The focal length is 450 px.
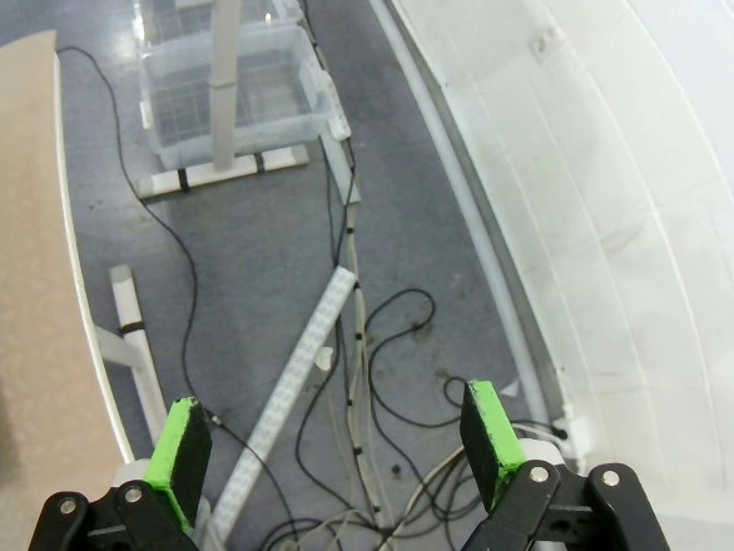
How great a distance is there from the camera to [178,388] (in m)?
1.087

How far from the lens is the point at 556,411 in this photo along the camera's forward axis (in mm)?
1267

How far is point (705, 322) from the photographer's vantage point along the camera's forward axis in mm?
763

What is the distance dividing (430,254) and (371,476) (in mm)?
663

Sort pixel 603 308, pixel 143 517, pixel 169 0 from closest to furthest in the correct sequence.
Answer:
pixel 143 517 → pixel 603 308 → pixel 169 0

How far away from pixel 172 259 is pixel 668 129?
1.239m

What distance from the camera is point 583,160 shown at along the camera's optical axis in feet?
3.283

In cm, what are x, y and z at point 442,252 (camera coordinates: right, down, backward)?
(23.0, -7.1, -137.3)

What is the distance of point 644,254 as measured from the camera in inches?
35.27

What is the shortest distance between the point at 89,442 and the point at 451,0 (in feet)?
4.824

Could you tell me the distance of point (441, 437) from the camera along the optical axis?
4.020ft

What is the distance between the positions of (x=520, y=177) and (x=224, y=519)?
122.8 cm

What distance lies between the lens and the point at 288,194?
129.7cm

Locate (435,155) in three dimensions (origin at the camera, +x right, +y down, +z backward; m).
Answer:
(0.225, -0.394, -1.459)

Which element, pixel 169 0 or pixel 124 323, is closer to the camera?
pixel 124 323

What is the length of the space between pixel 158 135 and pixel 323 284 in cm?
65.1

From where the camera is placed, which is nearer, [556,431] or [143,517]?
[143,517]

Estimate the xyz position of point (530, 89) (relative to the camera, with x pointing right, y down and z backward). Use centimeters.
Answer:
(43.3, -49.3, -108.9)

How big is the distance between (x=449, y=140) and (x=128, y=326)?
1.137 m

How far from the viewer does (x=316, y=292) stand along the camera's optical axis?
4.082 ft

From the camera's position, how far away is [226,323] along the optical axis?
1162 millimetres

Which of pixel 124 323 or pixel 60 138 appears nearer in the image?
pixel 60 138

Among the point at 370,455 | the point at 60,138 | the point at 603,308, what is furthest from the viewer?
the point at 370,455
